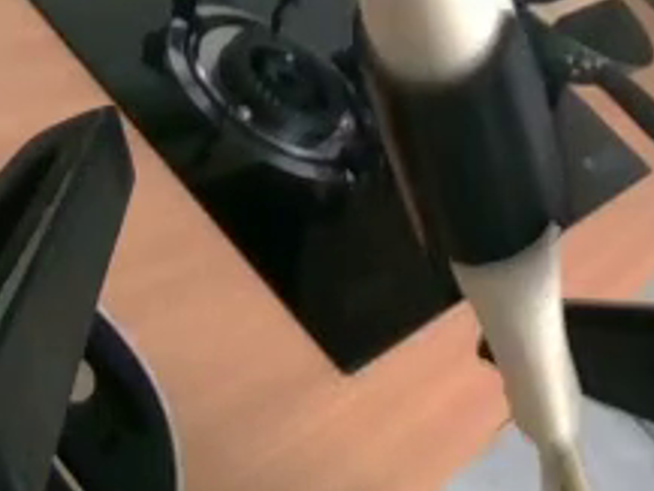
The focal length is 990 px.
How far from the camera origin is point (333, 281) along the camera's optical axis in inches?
27.86

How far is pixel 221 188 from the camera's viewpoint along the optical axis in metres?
0.69

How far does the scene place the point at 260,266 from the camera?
0.67m

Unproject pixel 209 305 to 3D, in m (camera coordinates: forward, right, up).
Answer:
(0.624, -0.071, -0.036)

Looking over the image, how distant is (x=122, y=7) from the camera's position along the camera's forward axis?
0.75 meters

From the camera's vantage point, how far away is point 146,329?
0.58m

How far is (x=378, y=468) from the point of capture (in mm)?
629

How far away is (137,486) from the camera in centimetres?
28.0

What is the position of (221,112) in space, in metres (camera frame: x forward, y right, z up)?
(0.743, -0.078, 0.101)

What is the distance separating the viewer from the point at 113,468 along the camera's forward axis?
279 millimetres

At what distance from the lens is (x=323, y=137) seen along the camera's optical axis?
2.567 feet
